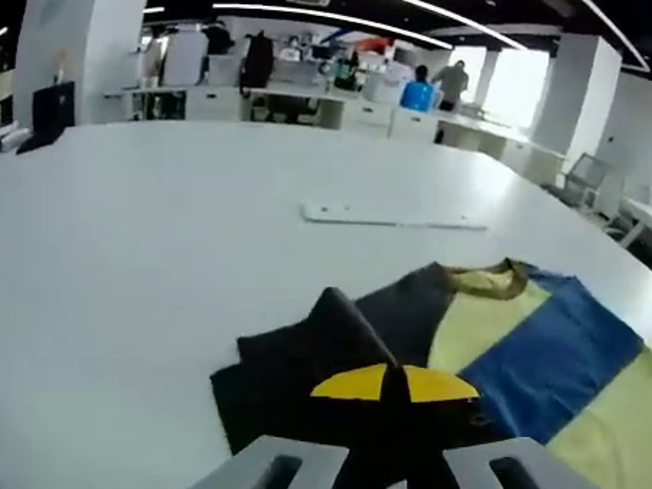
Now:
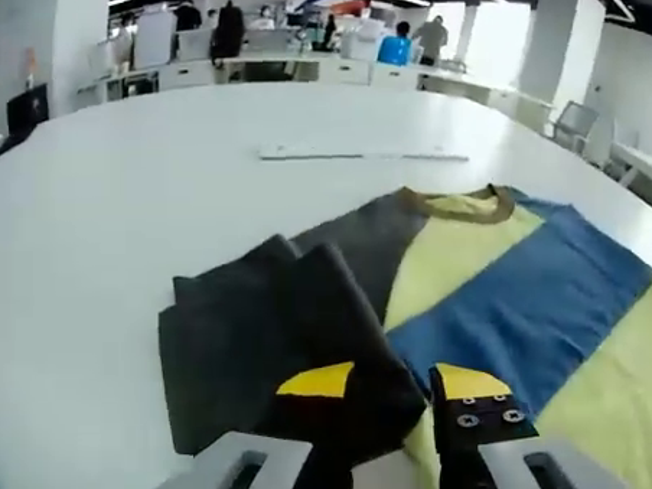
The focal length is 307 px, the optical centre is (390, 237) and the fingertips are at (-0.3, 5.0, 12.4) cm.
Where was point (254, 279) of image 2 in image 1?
[315, 342]
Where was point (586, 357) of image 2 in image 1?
[575, 415]
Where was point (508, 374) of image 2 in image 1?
[512, 426]
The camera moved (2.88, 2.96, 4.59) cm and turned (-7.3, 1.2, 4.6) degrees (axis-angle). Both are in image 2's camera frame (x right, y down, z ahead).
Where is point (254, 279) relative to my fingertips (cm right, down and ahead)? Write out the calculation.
Same point in image 1: (315, 342)
Lens distortion: too large to triangulate
Estimated depth ≈ 17.0 cm
Right of the camera ≈ -8.2 cm
Down from the camera ≈ 2.5 cm
Offset = (right, down, depth) - fingertips = (-8.2, 2.5, 17.0) - (-0.3, 5.0, 12.4) = (-7.9, -2.5, 4.6) cm
Would the fingertips close on that exact spot? no
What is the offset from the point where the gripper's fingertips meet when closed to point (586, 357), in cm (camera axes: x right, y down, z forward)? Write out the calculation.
Same point in image 1: (575, 415)
Lens distortion: too large to triangulate
Estimated depth ≈ 16.0 cm
Right of the camera ≈ 12.8 cm
Down from the camera ≈ 7.8 cm
Offset = (right, down, depth) - fingertips = (12.8, 7.8, 16.0) - (-0.3, 5.0, 12.4) = (13.1, 2.8, 3.6) cm
Would the fingertips close on that exact spot? no
